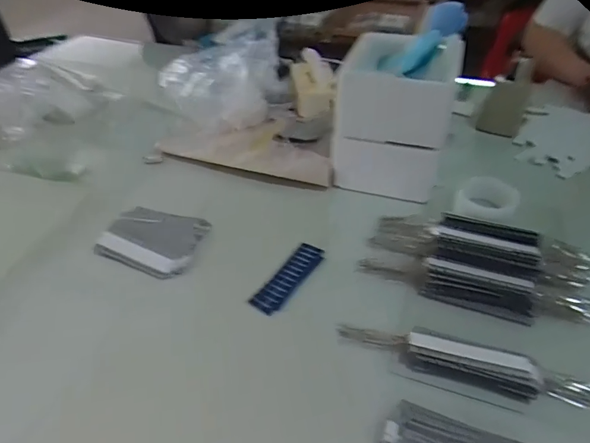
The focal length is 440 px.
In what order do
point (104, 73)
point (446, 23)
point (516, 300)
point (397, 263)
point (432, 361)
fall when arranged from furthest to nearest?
point (104, 73), point (446, 23), point (397, 263), point (516, 300), point (432, 361)

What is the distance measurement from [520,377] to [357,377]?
0.570 feet

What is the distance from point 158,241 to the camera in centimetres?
64.5

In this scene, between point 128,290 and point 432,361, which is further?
point 128,290

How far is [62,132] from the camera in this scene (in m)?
0.924

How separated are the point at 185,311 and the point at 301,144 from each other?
0.371m

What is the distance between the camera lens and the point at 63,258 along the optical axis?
599 millimetres

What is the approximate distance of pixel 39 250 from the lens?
594 mm

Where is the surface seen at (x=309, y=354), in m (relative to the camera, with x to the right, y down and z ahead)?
(0.018, 0.166, 0.550)

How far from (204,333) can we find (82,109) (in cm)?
62.0

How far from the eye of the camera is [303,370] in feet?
1.787

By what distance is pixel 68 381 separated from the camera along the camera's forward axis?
54.3 cm

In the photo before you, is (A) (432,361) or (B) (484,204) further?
(B) (484,204)

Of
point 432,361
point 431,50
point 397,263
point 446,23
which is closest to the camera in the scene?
point 432,361

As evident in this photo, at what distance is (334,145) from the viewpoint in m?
0.721

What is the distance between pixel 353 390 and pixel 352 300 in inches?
4.50

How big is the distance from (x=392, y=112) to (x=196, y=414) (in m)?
0.491

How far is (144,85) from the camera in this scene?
1.634 meters

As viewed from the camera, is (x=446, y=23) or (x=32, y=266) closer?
(x=32, y=266)

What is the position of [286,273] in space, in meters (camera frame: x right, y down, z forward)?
(-0.012, 0.073, 0.615)

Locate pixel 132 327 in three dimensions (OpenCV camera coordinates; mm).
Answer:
(-217, 142, 592)

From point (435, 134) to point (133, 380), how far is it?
53.1 centimetres

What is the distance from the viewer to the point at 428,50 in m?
0.676
